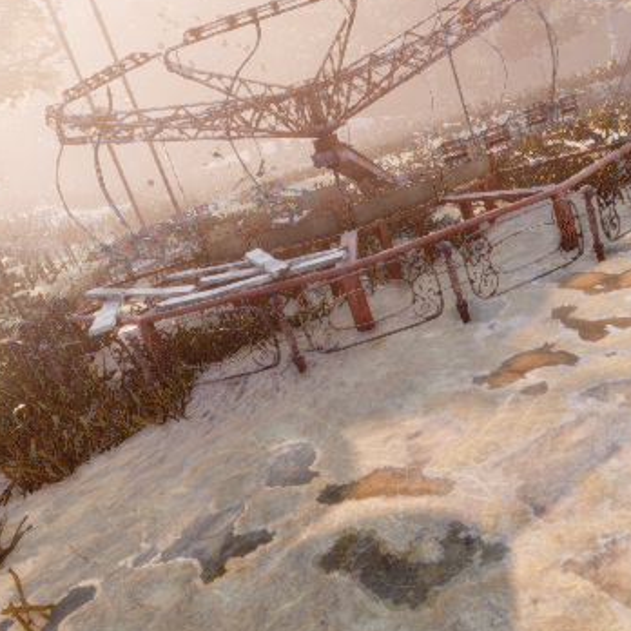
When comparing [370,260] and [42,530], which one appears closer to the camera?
[42,530]

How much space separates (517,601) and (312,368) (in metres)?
4.24

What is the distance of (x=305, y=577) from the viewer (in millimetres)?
3588

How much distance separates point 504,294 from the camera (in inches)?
275

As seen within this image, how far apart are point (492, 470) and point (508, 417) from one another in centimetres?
63

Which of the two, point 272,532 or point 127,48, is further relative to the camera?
point 127,48

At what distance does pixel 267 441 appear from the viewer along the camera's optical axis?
556 centimetres

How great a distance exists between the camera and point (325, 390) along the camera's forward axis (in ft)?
20.2

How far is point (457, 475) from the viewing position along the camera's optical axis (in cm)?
394

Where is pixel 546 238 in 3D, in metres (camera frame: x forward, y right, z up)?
(8.55, 3.59, 1.19)

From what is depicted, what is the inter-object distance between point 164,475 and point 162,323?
6641mm

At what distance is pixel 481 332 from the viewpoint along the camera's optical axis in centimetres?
618

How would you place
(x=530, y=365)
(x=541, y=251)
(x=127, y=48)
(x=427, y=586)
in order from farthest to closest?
(x=127, y=48) → (x=541, y=251) → (x=530, y=365) → (x=427, y=586)

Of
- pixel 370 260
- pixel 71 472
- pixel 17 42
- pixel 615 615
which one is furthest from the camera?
pixel 17 42

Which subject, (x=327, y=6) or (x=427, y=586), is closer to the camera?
(x=427, y=586)

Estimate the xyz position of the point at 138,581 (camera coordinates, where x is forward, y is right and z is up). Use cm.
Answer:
(420, -117, -180)

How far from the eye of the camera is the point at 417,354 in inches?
245

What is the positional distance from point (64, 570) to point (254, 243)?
1322 cm

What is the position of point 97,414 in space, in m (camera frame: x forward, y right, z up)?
(7.42, -2.57, -1.17)

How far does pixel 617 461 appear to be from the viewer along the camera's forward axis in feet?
11.3

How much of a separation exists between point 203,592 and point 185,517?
103 cm

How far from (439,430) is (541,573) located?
5.73 feet

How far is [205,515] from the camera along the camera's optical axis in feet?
15.4
